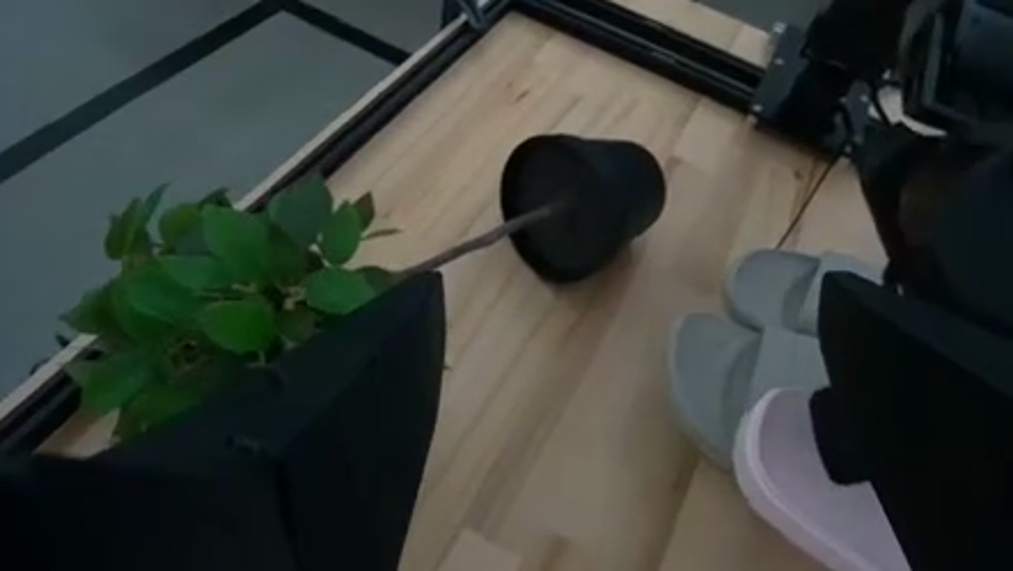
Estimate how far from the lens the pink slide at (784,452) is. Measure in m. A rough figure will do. 0.40 metres.
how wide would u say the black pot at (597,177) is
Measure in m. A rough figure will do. 0.13 metres.
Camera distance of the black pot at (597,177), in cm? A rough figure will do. 57 centimetres.
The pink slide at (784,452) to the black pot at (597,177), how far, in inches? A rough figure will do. 10 inches.
